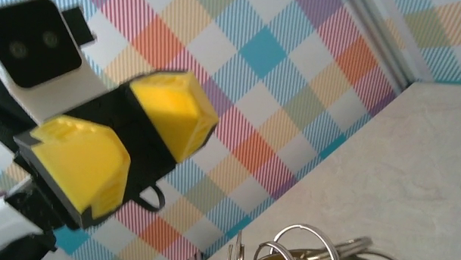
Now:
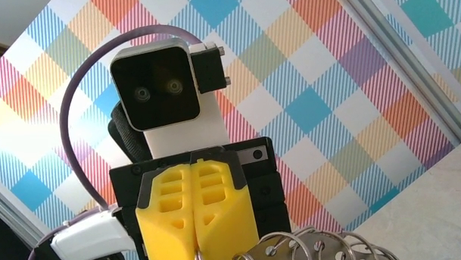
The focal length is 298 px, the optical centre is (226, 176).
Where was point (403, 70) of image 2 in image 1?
[358, 13]
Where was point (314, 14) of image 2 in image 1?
out of view
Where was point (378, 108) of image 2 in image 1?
[331, 53]
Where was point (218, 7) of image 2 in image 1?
out of view
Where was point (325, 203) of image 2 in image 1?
[277, 150]
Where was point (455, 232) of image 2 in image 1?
[397, 175]
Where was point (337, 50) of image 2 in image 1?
out of view
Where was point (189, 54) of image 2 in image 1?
moved
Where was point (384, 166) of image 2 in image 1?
[334, 113]
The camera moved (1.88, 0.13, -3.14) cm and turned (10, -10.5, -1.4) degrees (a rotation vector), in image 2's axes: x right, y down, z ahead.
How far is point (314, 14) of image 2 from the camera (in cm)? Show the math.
Same point in image 1: out of view, so can't triangulate
Depth by eye ≈ 71.3 cm
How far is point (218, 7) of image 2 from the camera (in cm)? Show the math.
Same point in image 1: out of view, so can't triangulate
Depth by eye ≈ 71.8 cm
